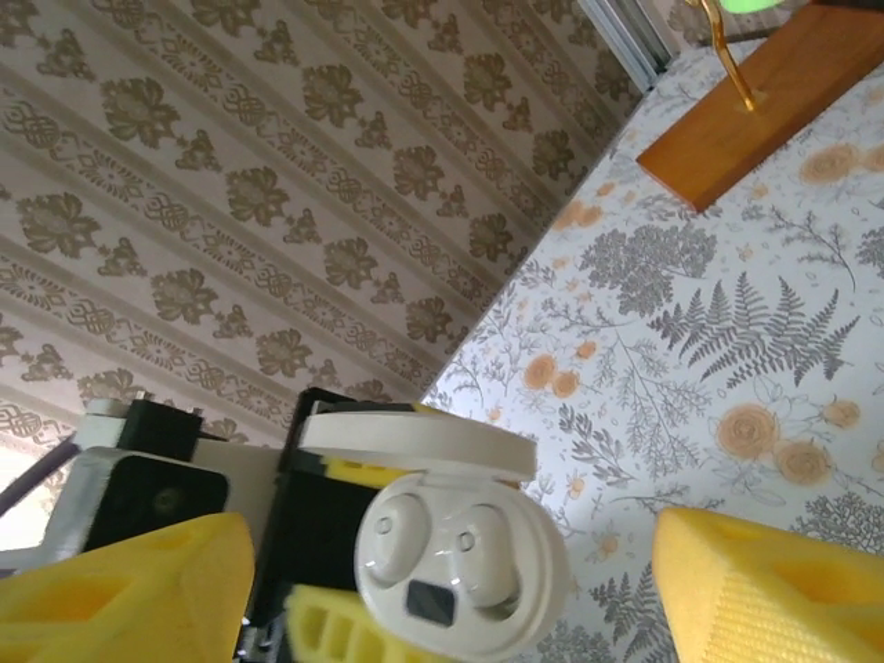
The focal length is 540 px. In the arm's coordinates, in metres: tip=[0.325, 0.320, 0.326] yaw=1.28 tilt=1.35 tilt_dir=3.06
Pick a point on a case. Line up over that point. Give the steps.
Case: at (463, 567)
Going straight down, the gripper lands: below the picture
Offset right in the picture ≈ -0.022 m
Offset up in the picture ≈ 0.009 m
Picture right, in the arm's axes = (cos(yaw), sin(yaw)) = (cos(1.28), sin(1.28)) = (0.287, 0.958)
Picture up, in the arm's axes = (-sin(yaw), cos(yaw)) = (-0.958, 0.287)
Move = offset right * picture right + offset up * picture up = -0.022 * (0.287, 0.958) + 0.009 * (-0.958, 0.287) = (-0.015, -0.018) m
Goal = tip + move = (0.325, 0.320) + (-0.015, -0.018) = (0.310, 0.302) m
Length of the move = sqrt((-0.015)^2 + (-0.018)^2) = 0.023 m
Lined up before moving (within 0.02 m)? 0.023 >= 0.02, so no
